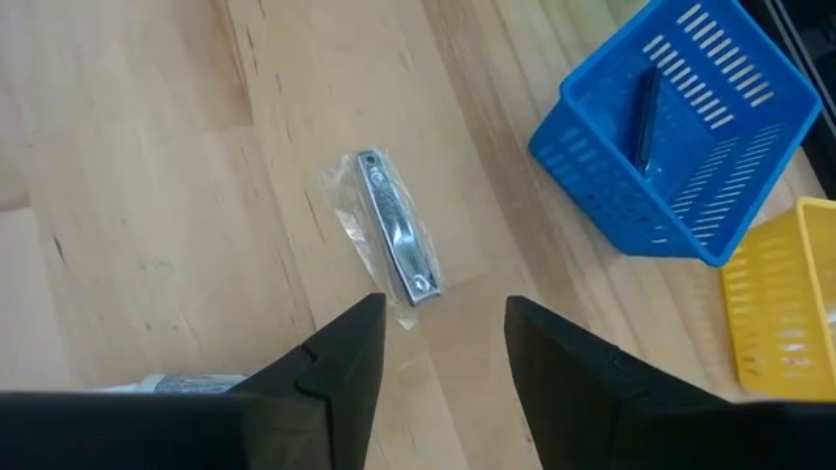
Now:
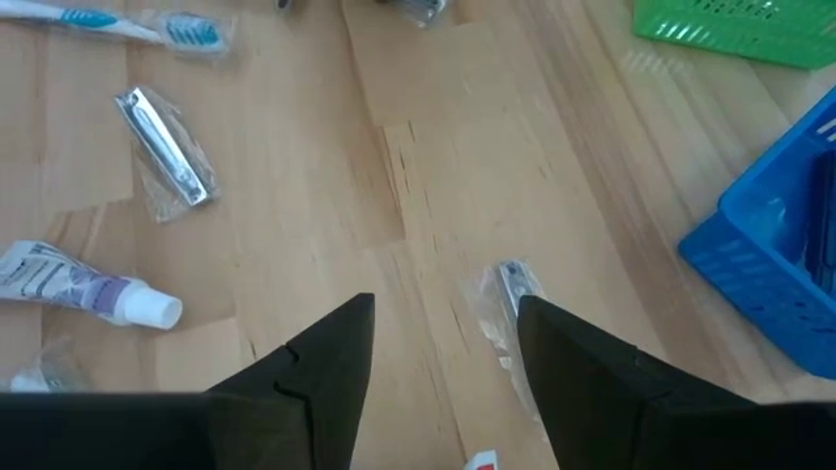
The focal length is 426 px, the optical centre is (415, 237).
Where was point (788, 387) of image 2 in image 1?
[609, 268]
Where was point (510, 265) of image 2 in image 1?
[368, 155]
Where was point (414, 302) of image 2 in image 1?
[264, 191]
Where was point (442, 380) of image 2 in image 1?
[295, 271]
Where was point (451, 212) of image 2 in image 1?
[307, 99]
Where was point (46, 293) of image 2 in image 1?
out of view
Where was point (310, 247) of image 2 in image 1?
[134, 128]
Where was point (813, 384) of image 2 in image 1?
[626, 264]
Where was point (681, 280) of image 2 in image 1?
[530, 176]
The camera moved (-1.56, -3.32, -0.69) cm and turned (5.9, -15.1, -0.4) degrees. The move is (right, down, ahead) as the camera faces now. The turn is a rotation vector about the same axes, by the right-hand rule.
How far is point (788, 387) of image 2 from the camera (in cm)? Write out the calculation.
Same point in image 1: (609, 268)
Lens distortion: small
With the camera's turn undone = (609, 268) rotated by (-5.9, 15.1, 0.4) degrees = (771, 325)
Parallax in y = 325 - 387 = -62 px
Pixels from centre = 325 - 237 = 88 px
Depth = (focal length * move down - pixels from centre * move ahead) / parallax = (426 * (-3.32) - 88 * (-0.69)) / (-62) = (-1414.32 - (-60.72)) / (-62) = -1353.6 / (-62) = 21.8 cm
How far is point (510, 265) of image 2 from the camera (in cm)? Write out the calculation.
Same point in image 1: (368, 155)
Lens distortion: small
With the camera's turn undone = (368, 155) rotated by (-5.9, 15.1, 0.4) degrees = (481, 200)
Parallax in y = 200 - 265 = -65 px
Pixels from centre = 200 - 237 = -37 px
Depth = (focal length * move down - pixels from centre * move ahead) / parallax = (426 * (-3.32) - (-37) * (-0.69)) / (-65) = (-1414.32 - 25.53) / (-65) = -1439.85 / (-65) = 22.2 cm
